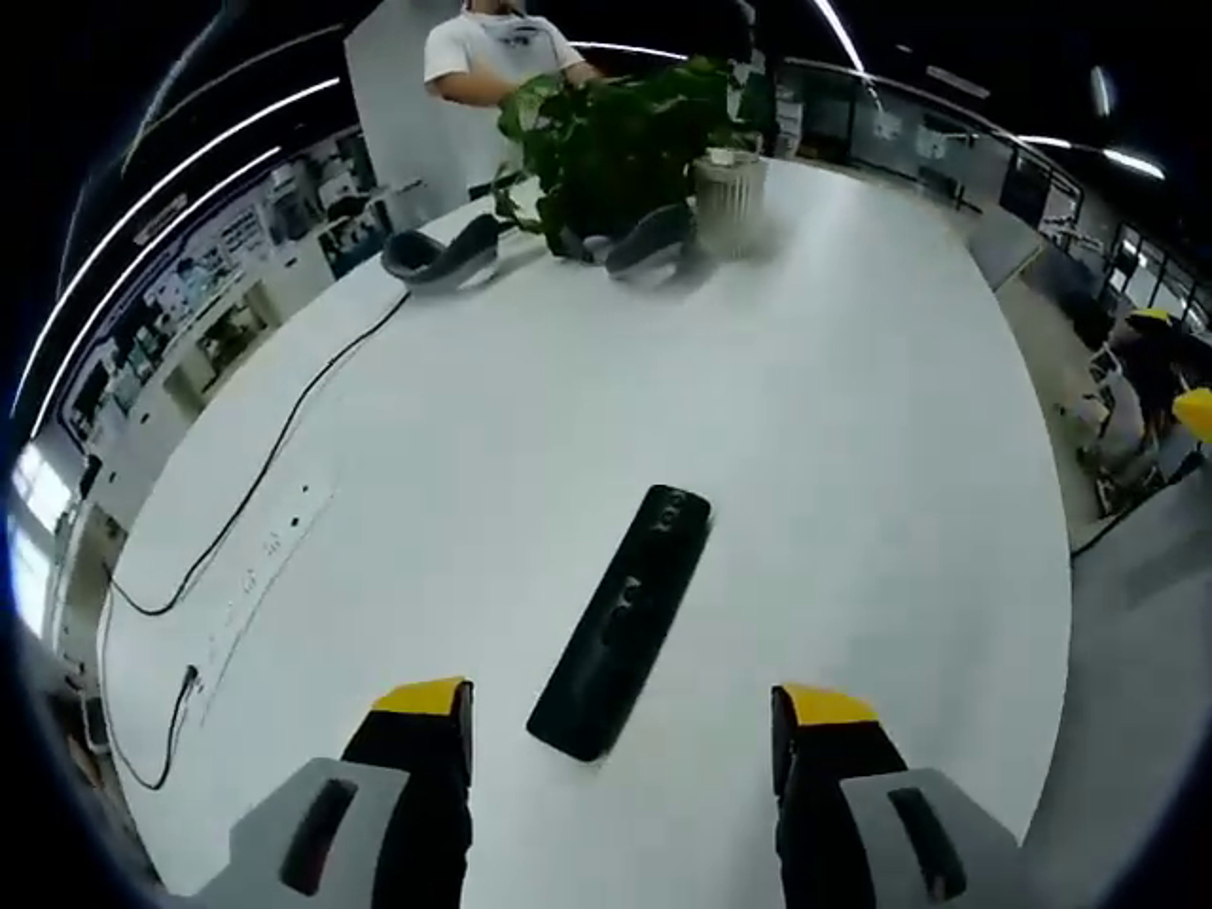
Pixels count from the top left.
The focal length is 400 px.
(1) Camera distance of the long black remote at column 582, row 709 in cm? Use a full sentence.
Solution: Seen from the camera, the long black remote at column 582, row 709 lies at a depth of 16.2 cm.
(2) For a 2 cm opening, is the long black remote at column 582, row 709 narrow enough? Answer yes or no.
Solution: no
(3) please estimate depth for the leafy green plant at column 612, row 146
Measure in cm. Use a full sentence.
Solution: From the look of it, the leafy green plant at column 612, row 146 is 31.5 cm from the camera.
